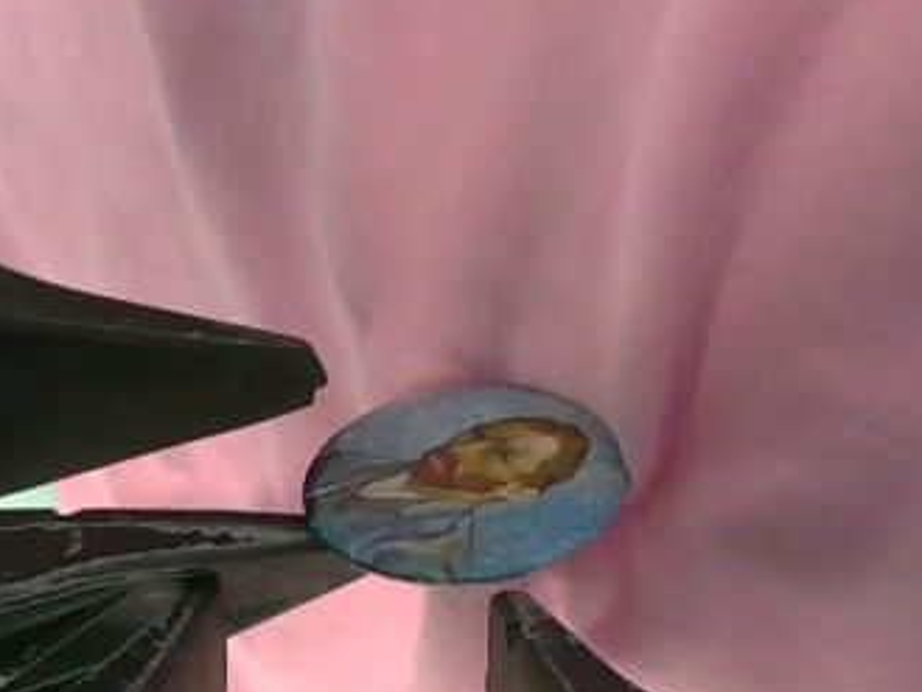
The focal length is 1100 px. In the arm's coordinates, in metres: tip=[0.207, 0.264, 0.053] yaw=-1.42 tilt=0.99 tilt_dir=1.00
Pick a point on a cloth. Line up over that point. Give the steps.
Cloth: at (808, 144)
Where the gripper would land: (506, 559)
Offset right in the picture: about 0.043 m
Offset up in the picture: about 0.061 m
Picture right, in the arm's axes = (cos(yaw), sin(yaw)) = (cos(-1.42), sin(-1.42)) = (0.150, -0.989)
Picture up, in the arm's axes = (-sin(yaw), cos(yaw)) = (0.989, 0.150)
Move = offset right * picture right + offset up * picture up = 0.043 * (0.150, -0.989) + 0.061 * (0.989, 0.150) = (0.067, -0.033) m
Goal = tip + move = (0.207, 0.264) + (0.067, -0.033) = (0.274, 0.231) m
Length of the move = sqrt(0.067^2 + (-0.033)^2) = 0.075 m
Lined up already (within 0.02 m)? 0.075 >= 0.02, so no
